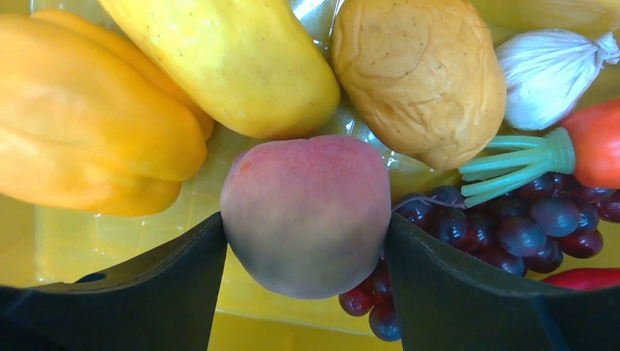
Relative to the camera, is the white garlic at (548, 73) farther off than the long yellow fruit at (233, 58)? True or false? true
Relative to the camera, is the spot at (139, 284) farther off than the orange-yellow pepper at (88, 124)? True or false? false
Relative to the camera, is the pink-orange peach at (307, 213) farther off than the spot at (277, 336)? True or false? false
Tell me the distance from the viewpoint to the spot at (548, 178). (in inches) Around 6.3 in.
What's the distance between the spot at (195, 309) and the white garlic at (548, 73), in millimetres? About 171 mm apart.
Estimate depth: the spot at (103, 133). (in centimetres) Approximately 11.1 cm.
